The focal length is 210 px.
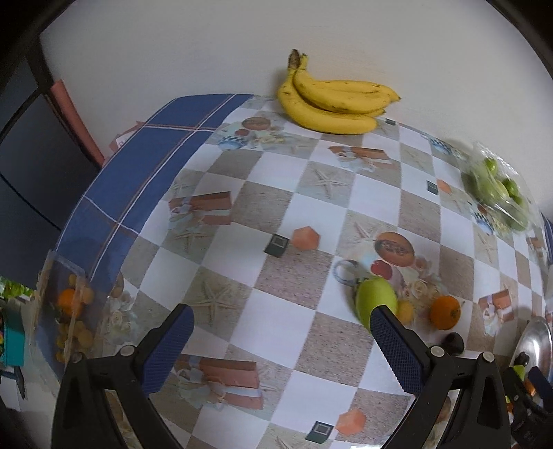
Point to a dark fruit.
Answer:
(454, 341)

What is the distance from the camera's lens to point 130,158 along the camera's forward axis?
0.332m

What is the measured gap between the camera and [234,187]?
26.5 centimetres

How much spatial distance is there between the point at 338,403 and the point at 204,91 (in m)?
0.646

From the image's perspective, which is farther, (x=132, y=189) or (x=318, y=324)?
(x=132, y=189)

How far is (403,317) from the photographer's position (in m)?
0.167

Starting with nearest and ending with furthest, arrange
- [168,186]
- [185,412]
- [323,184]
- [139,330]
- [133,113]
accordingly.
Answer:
[185,412] → [139,330] → [323,184] → [168,186] → [133,113]

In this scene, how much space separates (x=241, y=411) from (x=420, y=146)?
46.2 centimetres

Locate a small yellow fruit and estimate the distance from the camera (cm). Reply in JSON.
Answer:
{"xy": [404, 310], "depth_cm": 16.9}

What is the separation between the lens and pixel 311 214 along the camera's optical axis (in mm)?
240

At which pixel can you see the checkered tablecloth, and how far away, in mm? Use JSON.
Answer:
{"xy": [300, 276], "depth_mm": 211}

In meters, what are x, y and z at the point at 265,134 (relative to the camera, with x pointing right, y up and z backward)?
(-0.022, 0.174, -0.310)

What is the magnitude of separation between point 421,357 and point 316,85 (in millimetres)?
355

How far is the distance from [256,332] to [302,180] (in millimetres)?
188

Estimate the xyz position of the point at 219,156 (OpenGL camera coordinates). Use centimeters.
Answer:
(-9.1, 13.0, -29.4)

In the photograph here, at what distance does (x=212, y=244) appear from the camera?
23.3 centimetres

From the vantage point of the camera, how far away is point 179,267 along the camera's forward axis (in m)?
0.223

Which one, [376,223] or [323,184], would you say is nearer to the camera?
[376,223]

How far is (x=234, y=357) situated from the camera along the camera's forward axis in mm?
180

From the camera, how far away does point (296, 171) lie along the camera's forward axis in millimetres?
269

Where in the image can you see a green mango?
(375, 301)
